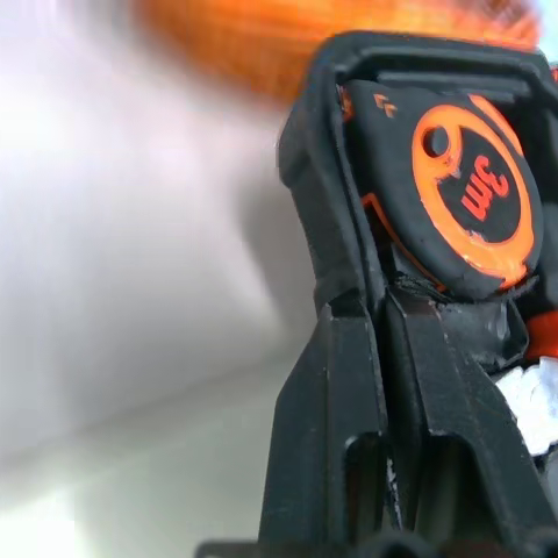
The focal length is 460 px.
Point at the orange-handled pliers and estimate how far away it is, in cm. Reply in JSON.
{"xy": [556, 403], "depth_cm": 10.9}
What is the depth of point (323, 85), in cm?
9.8
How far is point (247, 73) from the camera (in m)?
0.200
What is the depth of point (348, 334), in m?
0.077
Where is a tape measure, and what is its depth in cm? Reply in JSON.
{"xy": [442, 169], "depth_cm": 10.4}
